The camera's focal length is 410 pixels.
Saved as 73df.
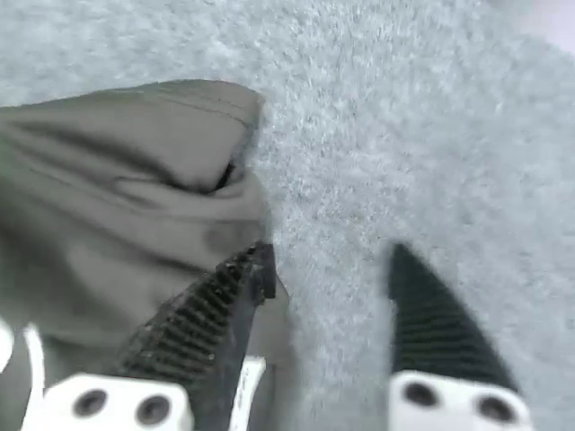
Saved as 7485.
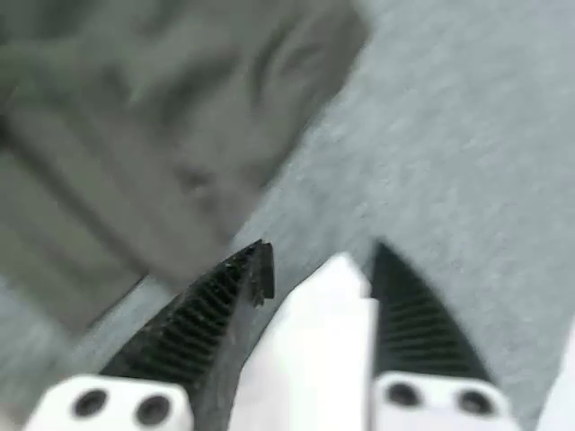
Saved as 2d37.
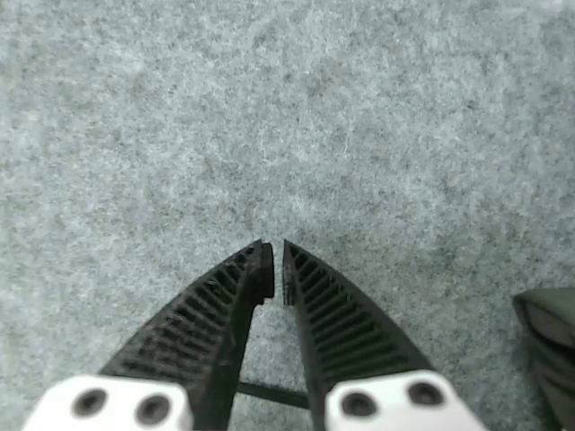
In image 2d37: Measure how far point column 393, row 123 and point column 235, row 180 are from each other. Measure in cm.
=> About 5.7 centimetres.
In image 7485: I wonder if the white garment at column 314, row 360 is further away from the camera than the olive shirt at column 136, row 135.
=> Yes.
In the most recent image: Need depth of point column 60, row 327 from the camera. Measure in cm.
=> About 14.0 centimetres.
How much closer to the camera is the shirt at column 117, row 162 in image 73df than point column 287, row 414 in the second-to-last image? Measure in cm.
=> 5.1 centimetres.
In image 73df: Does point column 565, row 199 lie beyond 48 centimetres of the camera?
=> No.
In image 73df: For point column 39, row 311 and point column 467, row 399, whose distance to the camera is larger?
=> Point column 39, row 311.
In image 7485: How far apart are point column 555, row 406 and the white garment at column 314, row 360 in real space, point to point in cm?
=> About 34.9 centimetres.
